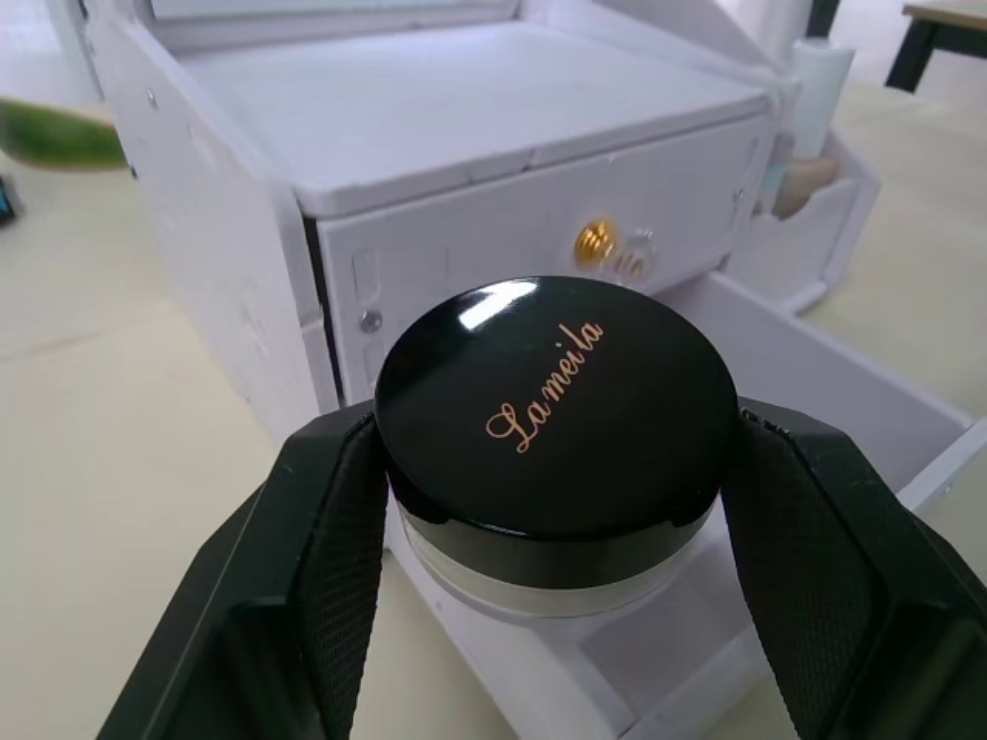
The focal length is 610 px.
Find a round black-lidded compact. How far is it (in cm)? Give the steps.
Position in the image: (557, 412)
Edge pixels: (392, 482), (738, 403)
Span in pixels = √((738 − 392)² + (482 − 403)²) = 355 px
Physical span ≈ 4.8 cm
Depth = focal length × physical span / span in pixels = 610 × 4.8 / 355 = 8.2 cm
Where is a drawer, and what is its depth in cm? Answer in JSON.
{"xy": [395, 261], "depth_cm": 13.2}
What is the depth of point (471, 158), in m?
0.140
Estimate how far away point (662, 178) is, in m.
0.173
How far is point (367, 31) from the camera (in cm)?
26.5
